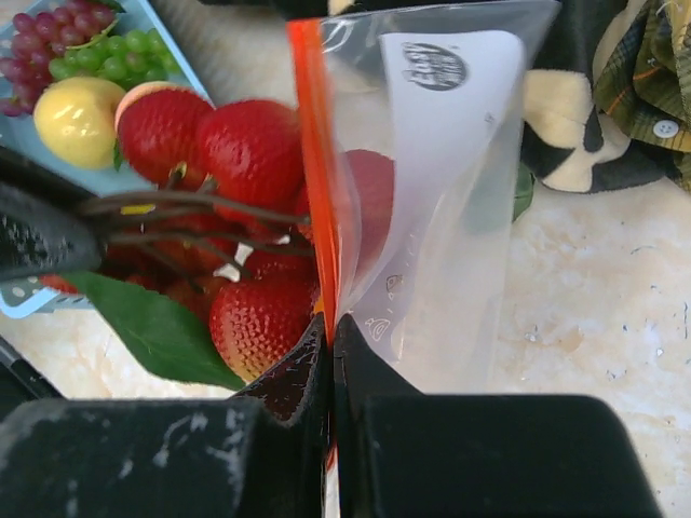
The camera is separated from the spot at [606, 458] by 3.1 centimeters.
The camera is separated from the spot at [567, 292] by 30.5 centimeters.
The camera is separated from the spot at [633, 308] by 29.5 centimeters.
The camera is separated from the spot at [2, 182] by 10.4 centimeters.
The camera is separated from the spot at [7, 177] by 11.0 centimeters.
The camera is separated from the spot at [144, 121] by 13.6 centimeters.
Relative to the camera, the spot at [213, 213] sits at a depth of 13.6 centimeters.
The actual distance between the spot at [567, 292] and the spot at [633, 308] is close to 4.4 centimeters.
